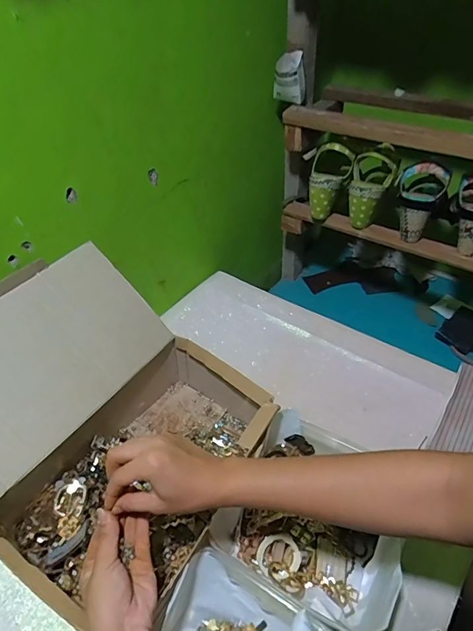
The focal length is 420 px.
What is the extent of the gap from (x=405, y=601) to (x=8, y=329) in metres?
0.57

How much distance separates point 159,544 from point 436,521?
1.025 feet

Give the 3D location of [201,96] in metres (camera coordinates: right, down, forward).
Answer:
(-0.062, -0.385, 0.745)

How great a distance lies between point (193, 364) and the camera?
0.66 m

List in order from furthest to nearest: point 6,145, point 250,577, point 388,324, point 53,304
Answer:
point 388,324 > point 53,304 > point 6,145 > point 250,577

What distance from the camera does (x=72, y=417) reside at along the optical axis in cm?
55.6

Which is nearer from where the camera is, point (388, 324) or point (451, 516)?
point (451, 516)

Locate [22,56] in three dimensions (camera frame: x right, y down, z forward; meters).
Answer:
(-0.240, -0.290, 0.476)

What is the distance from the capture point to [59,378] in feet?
1.85

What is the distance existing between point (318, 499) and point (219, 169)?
2.271 feet

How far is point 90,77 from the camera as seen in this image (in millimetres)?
544

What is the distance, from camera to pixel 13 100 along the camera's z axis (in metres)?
0.50

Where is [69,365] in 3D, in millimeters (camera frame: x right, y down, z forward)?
(-226, 68, 575)

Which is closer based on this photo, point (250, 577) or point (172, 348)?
point (250, 577)

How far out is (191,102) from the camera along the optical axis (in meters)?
0.74

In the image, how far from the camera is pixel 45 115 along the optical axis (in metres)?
0.53

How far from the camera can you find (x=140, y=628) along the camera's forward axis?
1.166 ft

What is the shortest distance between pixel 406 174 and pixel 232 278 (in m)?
0.39

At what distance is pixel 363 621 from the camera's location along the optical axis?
17.60 inches

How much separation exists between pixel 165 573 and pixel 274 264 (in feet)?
2.62

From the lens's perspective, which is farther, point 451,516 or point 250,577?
point 250,577

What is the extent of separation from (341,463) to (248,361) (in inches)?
14.76

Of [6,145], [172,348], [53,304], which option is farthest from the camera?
[172,348]
